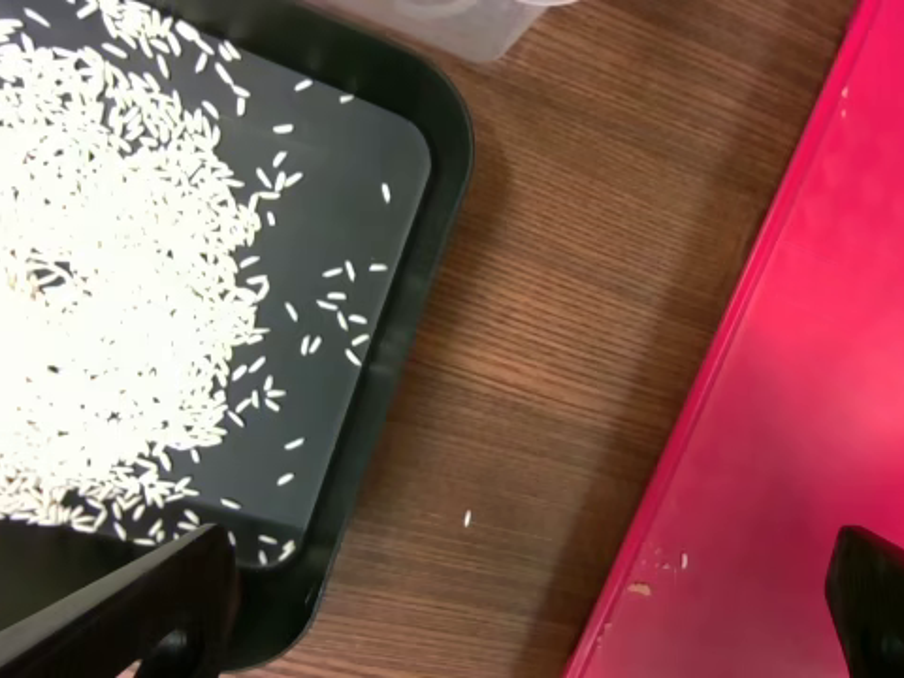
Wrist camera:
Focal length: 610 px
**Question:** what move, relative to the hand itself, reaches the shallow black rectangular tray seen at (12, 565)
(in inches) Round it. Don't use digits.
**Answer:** left six inches, then down three inches, then forward three inches

